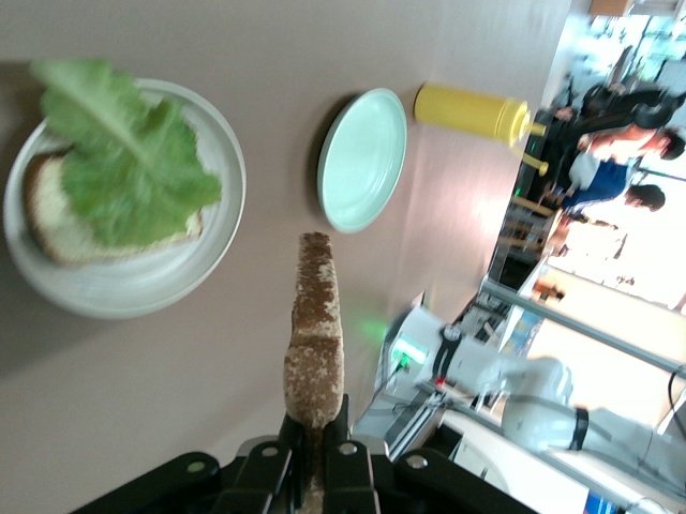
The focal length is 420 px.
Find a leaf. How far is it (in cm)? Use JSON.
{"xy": [134, 179], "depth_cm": 31.5}
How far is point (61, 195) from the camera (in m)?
0.296
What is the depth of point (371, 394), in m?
1.048
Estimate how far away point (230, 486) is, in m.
0.106
